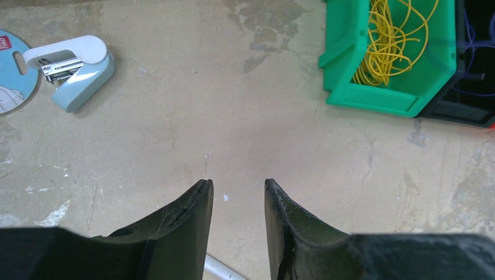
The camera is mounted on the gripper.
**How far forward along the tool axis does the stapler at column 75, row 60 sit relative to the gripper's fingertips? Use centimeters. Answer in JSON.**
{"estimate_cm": 12.1}

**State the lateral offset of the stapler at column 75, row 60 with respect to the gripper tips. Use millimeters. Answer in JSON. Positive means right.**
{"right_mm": -149}

